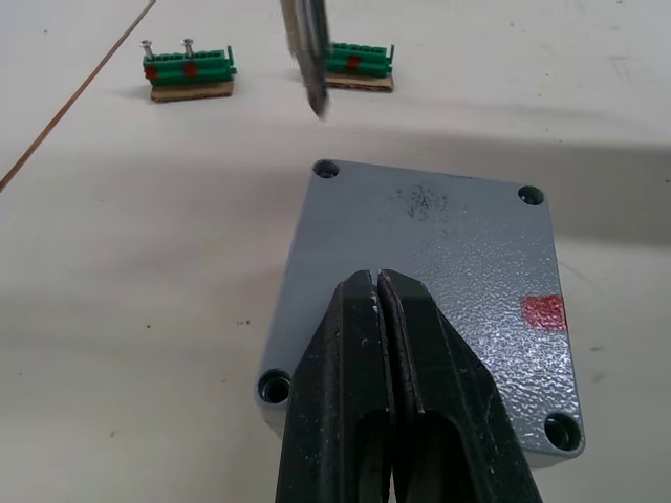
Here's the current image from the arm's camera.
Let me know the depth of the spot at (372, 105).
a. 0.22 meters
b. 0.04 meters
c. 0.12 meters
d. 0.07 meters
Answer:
a
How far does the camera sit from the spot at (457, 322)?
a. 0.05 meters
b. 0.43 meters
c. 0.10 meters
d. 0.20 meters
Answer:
c
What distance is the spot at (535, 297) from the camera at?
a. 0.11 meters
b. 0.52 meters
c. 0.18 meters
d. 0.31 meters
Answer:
a
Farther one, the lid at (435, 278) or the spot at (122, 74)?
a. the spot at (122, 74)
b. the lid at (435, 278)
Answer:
a
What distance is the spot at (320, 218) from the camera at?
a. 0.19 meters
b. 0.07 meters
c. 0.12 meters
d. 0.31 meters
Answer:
c
